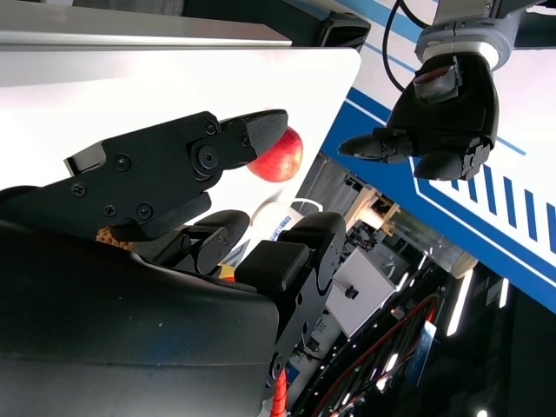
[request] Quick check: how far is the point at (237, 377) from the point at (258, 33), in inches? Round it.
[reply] 14 inches
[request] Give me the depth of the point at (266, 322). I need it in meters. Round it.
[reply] 0.09 meters
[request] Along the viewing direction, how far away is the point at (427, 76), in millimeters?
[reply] 261 millimeters
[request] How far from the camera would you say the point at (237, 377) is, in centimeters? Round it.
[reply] 8 centimeters
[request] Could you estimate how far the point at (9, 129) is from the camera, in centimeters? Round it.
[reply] 20 centimeters
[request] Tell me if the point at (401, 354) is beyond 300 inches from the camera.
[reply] No
